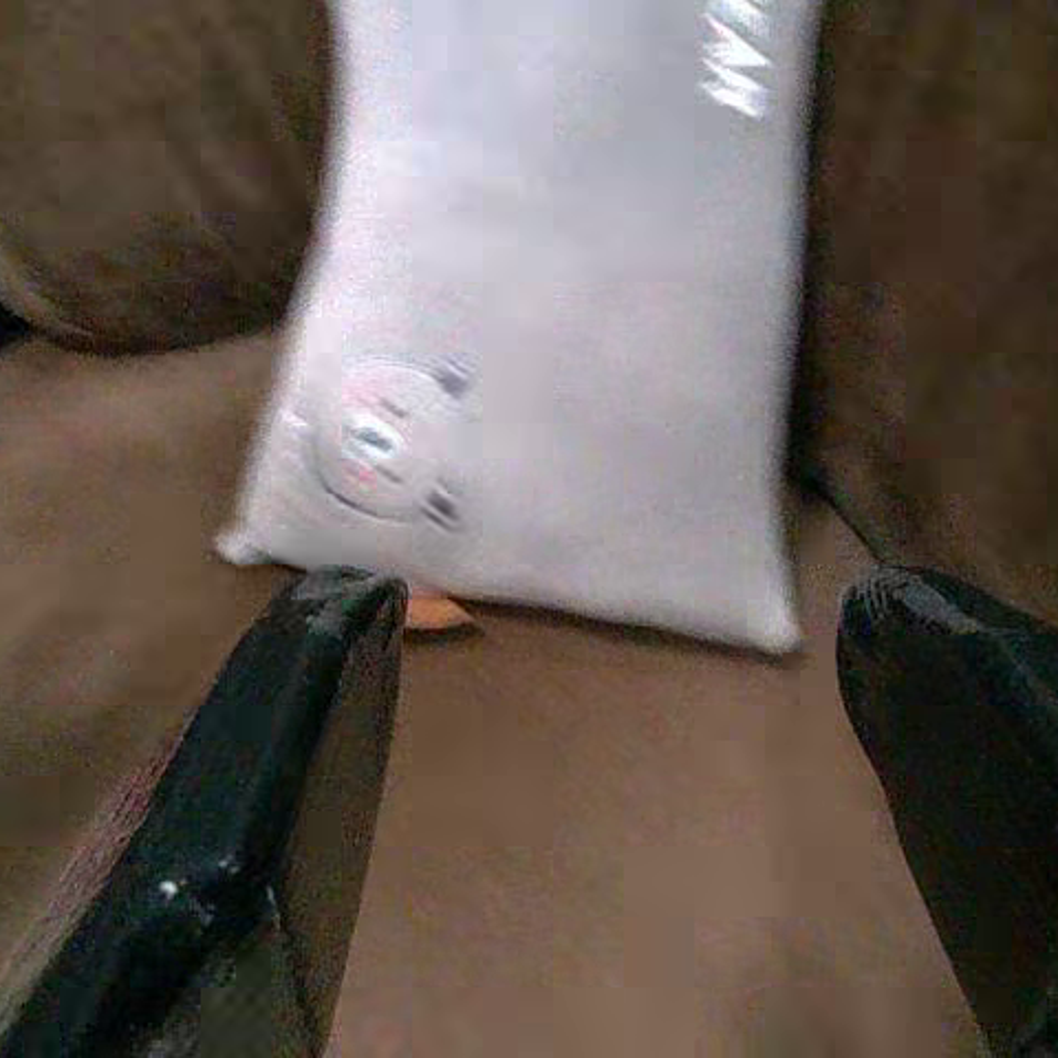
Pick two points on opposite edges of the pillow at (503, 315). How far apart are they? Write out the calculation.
Physical span ≈ 23.4 cm
Edges: (295, 309), (795, 325)
Span in the image = √((795 − 295)² + (325 − 309)²) = 500 px
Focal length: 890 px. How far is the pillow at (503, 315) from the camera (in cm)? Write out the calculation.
Depth = focal length × physical span ÷ span in the image = 890 × 23.4 ÷ 500 = 41.7 cm
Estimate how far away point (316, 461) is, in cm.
41.8
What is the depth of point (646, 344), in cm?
38.9
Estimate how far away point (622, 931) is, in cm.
35.8
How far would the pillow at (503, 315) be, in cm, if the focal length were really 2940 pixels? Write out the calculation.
Depth = focal length × physical span ÷ span in the image = 2940 × 23.4 ÷ 500 = 137.6 cm
